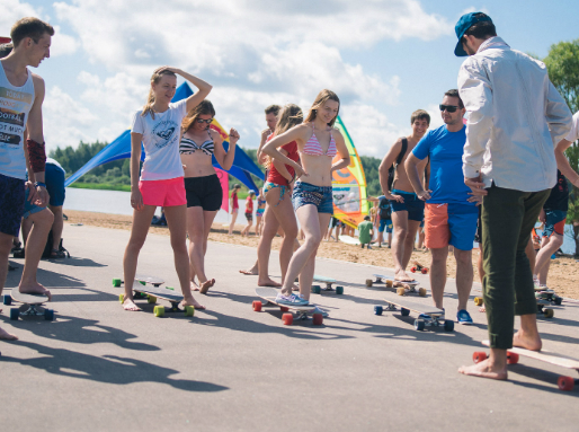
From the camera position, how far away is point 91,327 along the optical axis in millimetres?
5181

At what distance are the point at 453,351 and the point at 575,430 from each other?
1.73m

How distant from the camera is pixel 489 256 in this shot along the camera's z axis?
398 centimetres

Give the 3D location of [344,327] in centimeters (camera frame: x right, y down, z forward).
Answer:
(49, 100, 565)

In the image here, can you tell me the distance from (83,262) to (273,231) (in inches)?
154

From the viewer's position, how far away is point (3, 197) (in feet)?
14.6

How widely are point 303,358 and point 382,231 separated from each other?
17.9m

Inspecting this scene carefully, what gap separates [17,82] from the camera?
15.0 ft

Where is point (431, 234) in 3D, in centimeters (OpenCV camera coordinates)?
(139, 18, 603)

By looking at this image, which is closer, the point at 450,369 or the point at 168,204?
the point at 450,369

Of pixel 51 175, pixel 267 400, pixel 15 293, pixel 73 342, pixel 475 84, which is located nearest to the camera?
pixel 267 400

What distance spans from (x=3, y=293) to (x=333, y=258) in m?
7.77

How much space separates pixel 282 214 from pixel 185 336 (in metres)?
2.23

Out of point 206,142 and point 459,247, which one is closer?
point 459,247

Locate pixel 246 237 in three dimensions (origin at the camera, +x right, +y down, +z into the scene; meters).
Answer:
(-1.47, 0.72, 21.39)

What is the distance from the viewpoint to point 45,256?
10250mm

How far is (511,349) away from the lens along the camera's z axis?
13.4 feet

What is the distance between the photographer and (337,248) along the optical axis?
57.5 feet

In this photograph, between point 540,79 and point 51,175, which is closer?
point 540,79

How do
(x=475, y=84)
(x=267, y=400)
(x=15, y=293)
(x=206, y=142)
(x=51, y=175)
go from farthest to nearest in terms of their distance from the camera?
(x=51, y=175) > (x=206, y=142) > (x=15, y=293) > (x=475, y=84) > (x=267, y=400)

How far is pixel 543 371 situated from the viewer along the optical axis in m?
4.20

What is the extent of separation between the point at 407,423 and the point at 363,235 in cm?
1761

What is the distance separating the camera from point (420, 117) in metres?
7.94
